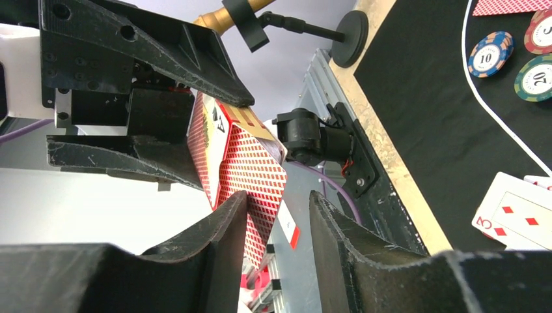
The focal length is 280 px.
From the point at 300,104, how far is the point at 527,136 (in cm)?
55.8

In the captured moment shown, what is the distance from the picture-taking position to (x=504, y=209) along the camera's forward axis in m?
0.28

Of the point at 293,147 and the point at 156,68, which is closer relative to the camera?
the point at 156,68

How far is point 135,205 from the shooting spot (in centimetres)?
253.8

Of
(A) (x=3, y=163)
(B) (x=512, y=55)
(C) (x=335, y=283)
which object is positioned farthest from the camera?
(A) (x=3, y=163)

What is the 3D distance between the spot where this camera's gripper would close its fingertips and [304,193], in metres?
0.56

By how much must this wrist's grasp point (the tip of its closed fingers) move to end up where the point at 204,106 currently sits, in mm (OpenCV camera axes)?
(-51, -63, 46)

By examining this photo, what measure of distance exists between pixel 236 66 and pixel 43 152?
291.5 centimetres

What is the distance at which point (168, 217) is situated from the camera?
2551 millimetres

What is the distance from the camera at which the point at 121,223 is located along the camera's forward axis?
240.9 centimetres

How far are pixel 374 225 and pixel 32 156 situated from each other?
3.31m

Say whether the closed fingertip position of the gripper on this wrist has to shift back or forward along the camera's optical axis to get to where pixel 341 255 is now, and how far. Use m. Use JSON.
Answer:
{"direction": "back", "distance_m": 0.074}

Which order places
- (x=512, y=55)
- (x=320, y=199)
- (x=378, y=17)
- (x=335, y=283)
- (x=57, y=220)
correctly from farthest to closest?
(x=57, y=220) → (x=378, y=17) → (x=512, y=55) → (x=320, y=199) → (x=335, y=283)

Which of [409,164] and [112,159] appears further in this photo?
[409,164]

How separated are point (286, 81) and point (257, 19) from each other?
269mm

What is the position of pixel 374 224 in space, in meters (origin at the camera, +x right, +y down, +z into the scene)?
(0.152, 0.105, 0.461)

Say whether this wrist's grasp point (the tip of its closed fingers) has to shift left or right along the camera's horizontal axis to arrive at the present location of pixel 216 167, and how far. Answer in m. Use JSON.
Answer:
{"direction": "left", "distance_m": 0.036}

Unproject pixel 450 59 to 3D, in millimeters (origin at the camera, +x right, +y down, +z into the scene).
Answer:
(217, -130, 359)

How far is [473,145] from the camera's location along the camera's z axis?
321 mm

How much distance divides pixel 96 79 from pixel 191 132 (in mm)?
72

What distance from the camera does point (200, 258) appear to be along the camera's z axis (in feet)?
0.21

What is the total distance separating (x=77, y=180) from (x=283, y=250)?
2.57 meters

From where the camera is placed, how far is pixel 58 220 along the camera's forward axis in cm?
229.4

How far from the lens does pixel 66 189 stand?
8.142ft

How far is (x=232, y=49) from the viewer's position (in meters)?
0.66

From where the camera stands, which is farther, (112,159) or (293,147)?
(293,147)

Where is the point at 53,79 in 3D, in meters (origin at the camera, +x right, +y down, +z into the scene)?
(-0.144, -0.051, 0.176)
